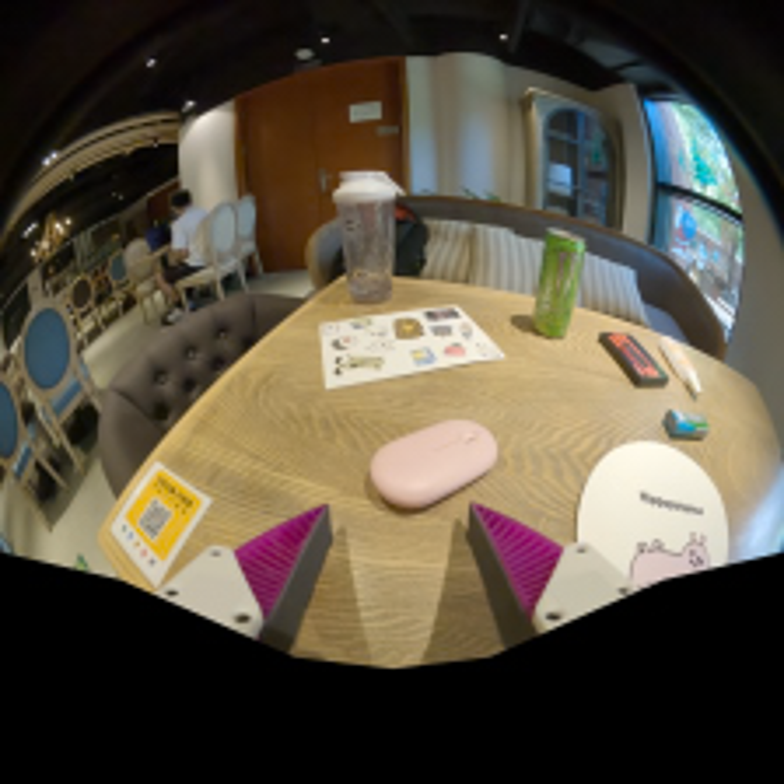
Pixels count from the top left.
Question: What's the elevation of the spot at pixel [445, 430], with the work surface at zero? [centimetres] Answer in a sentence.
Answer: Its height is 1.9 centimetres.

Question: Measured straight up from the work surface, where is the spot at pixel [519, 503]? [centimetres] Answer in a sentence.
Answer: It's 0.0 centimetres up.

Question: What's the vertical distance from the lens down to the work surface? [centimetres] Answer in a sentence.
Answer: It's 20.3 centimetres up.

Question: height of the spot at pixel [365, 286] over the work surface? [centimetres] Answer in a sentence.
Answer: It's 3.3 centimetres up.

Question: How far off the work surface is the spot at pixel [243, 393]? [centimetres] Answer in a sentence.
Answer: It's 0.0 centimetres up.

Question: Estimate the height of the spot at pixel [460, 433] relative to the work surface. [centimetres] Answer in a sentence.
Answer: Its height is 1.8 centimetres.

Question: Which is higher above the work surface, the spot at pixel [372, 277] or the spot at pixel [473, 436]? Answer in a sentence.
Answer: The spot at pixel [372, 277] is higher.

